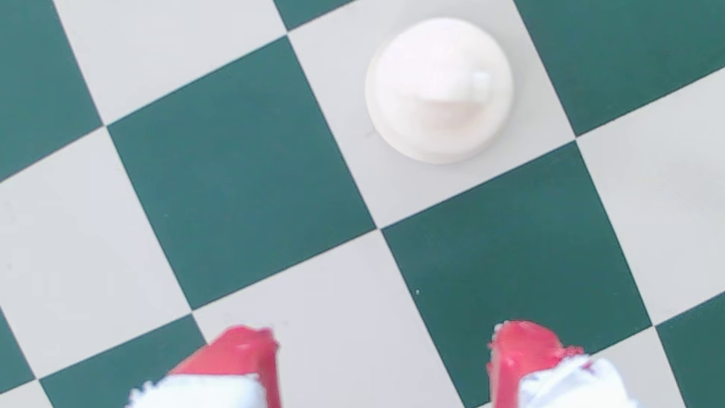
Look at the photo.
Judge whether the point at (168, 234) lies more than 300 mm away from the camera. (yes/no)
no
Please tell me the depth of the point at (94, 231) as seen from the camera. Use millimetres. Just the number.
163
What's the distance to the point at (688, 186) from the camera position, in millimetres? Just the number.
154
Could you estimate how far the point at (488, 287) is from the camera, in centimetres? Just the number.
15.9
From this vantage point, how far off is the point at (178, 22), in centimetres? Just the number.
15.8
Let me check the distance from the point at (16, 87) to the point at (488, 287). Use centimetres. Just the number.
9.5
